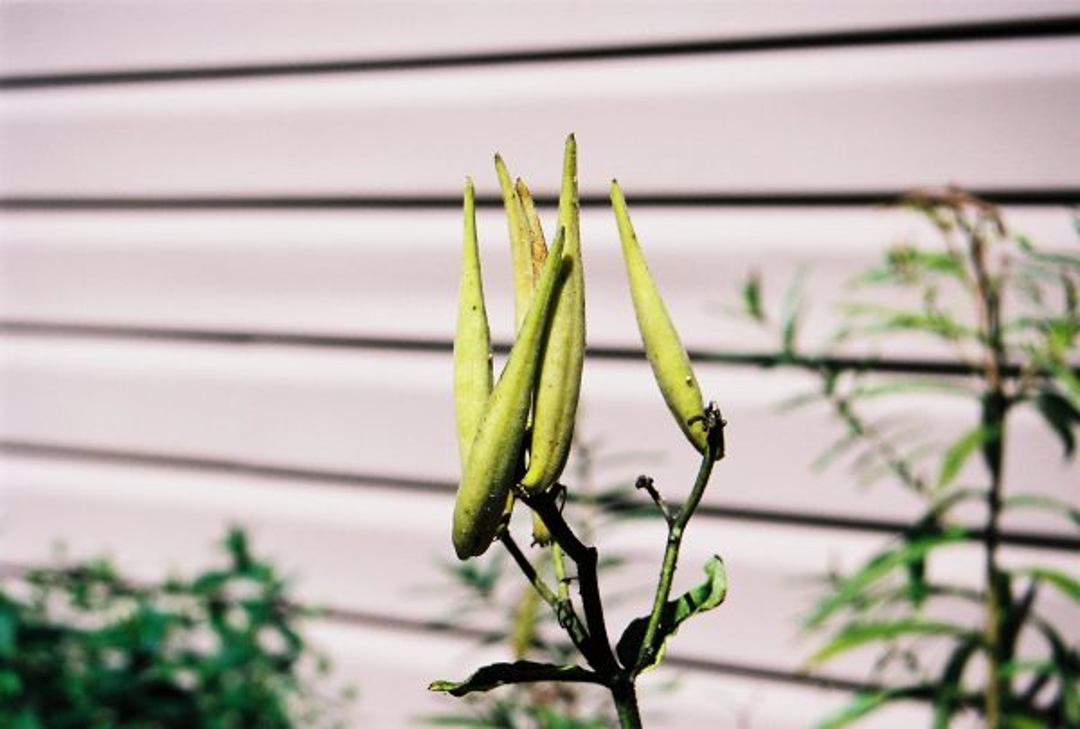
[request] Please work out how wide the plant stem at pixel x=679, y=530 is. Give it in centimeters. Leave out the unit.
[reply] 0.4
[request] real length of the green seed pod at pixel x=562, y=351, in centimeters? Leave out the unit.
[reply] 9.3
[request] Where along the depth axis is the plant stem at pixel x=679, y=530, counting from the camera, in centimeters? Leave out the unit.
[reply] 39.4
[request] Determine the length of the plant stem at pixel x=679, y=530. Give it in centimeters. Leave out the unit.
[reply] 7.4
